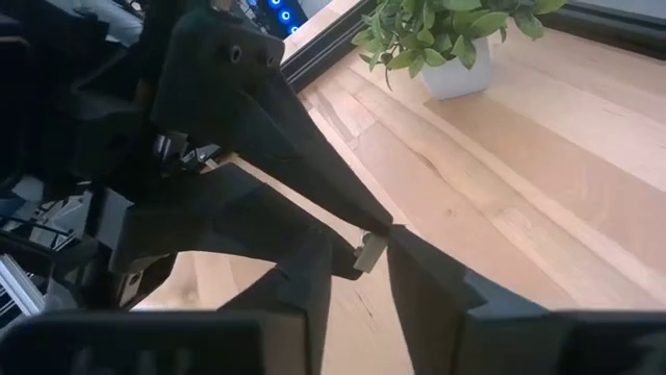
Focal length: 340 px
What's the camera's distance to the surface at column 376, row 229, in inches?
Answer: 4.3 in
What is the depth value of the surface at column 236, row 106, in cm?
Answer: 9.7 cm
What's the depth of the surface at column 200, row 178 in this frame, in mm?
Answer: 127 mm
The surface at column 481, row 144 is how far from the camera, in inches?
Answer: 12.3 in
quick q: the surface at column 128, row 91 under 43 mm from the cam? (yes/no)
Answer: no
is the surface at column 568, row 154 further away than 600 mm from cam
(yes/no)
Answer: no
